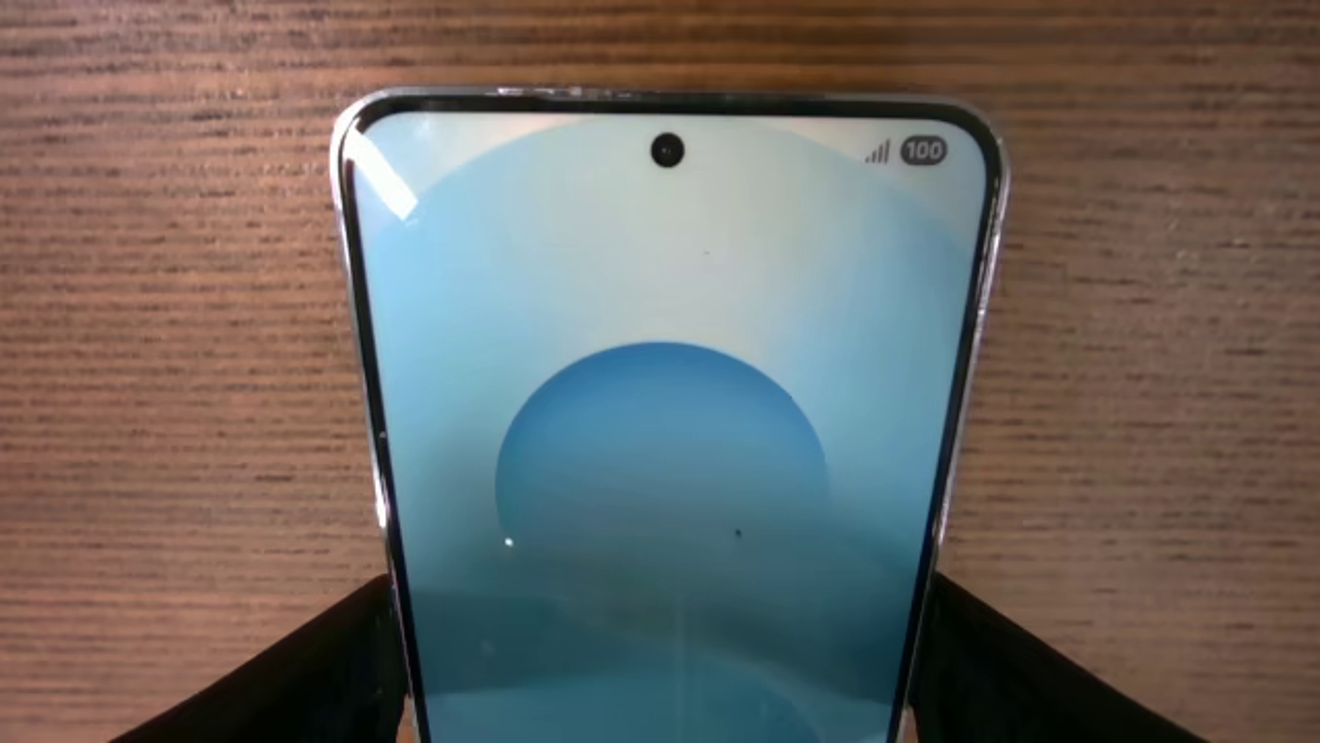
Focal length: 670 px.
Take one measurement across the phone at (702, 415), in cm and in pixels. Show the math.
Physical size ≈ 6.9 cm
Edges: (370, 415), (960, 415)
Size in pixels = 960 - 370 = 590 px
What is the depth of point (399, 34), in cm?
7.5
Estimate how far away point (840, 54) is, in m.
0.075
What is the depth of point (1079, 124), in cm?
7.8
